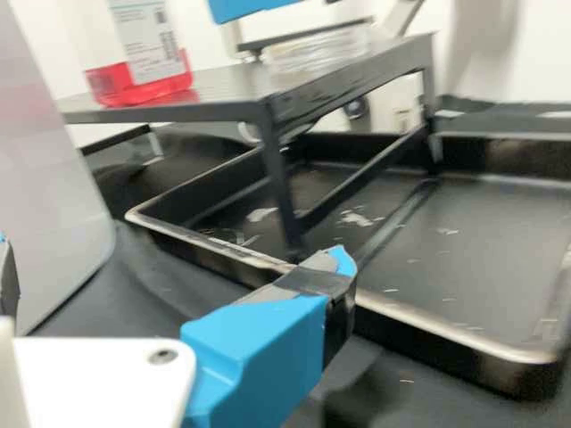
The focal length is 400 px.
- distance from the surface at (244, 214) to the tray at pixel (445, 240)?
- 22.4cm
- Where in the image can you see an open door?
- no open door visible
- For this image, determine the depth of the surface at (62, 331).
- 33.3cm
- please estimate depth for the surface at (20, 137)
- 34.5cm
